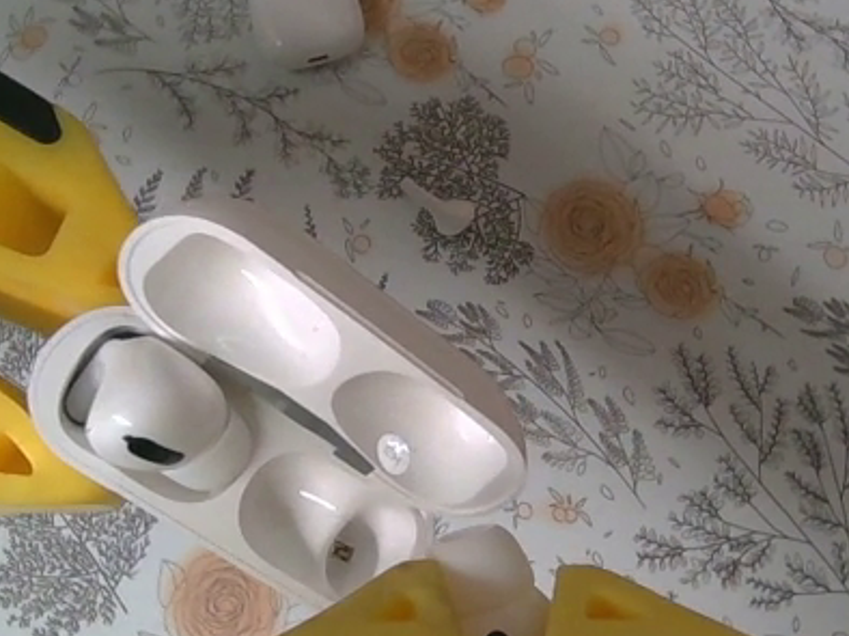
**Right or left: which direction should I push the earbud near (154, 412) to close its gap with the photo's centre line?**
right

**Which border of the frame, right or left, lies furthest from the floral table cover near (748, 121)?**
left

**Say the earbud near (154, 412) is blown leftward. Does it drift toward the edge or the middle of the image?**
the edge

